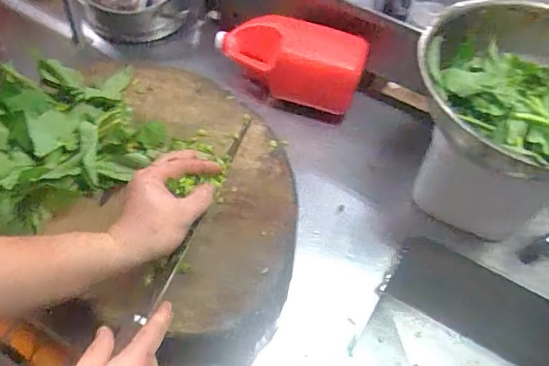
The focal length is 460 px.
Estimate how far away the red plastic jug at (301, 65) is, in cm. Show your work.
Opposite edges: (215, 37), (360, 79)
Actual span ~ 30.9 cm
Span in pixels = sqrt((360 - 215)**2 + (79 - 37)**2) = 151 px
Depth = focal length * actual span / span in pixels = 460 * 30.9 / 151 = 94.1 cm
